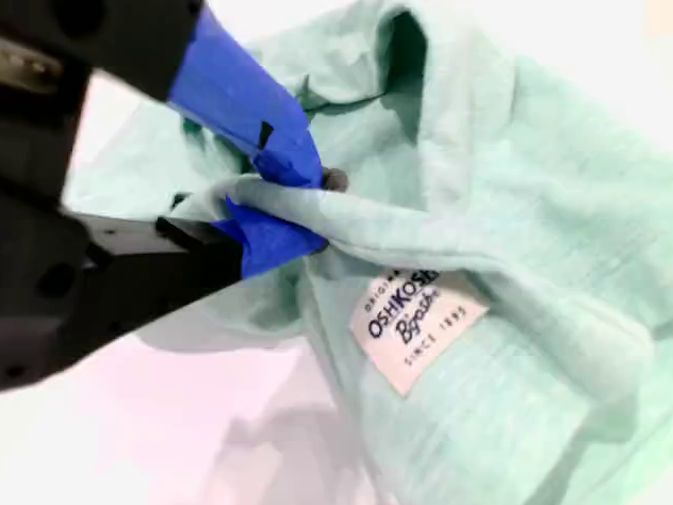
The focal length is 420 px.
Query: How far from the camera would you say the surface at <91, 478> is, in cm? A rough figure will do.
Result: 15 cm
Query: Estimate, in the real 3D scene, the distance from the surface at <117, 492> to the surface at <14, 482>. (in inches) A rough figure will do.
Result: 3 in
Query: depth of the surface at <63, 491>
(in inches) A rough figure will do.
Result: 6 in
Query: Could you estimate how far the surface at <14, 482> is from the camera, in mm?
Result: 174 mm
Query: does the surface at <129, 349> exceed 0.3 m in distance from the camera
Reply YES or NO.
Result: NO
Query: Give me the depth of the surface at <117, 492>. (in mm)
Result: 144 mm
